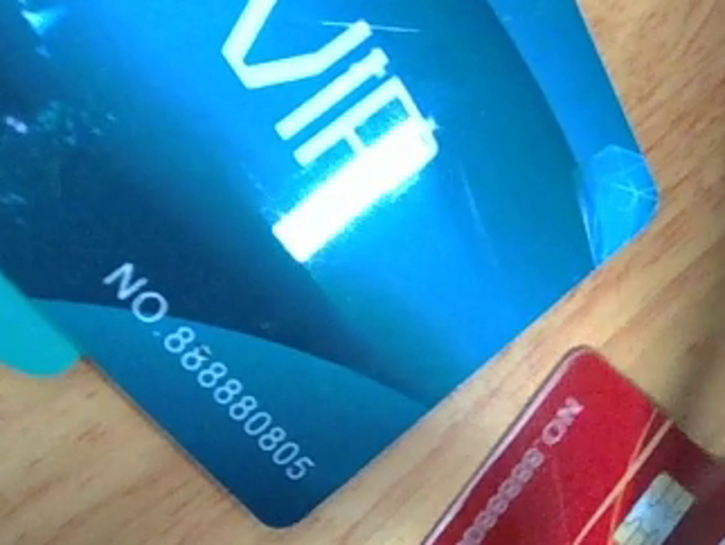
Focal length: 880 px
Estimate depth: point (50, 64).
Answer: 6.9 centimeters
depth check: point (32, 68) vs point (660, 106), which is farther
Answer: point (660, 106)
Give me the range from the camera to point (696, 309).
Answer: 10.3 centimeters
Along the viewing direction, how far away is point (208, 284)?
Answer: 7.8 centimeters
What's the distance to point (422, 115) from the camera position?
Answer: 8.1 centimeters
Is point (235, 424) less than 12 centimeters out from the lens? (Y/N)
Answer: Y
